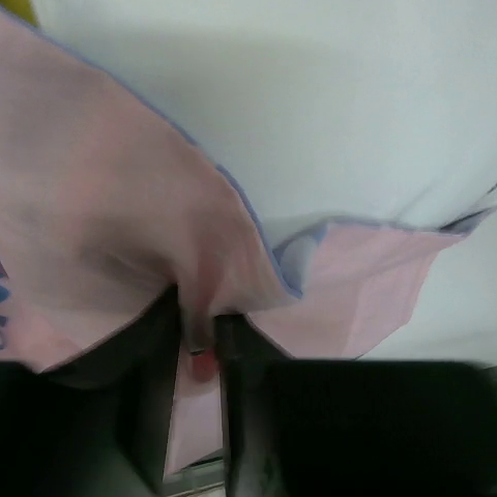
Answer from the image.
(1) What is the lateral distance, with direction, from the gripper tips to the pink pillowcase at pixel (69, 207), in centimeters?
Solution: Left 4.0 cm.
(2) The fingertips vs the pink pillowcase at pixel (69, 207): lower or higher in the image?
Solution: Lower.
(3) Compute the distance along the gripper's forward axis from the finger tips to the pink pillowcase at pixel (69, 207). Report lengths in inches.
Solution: Around 0.4 in.
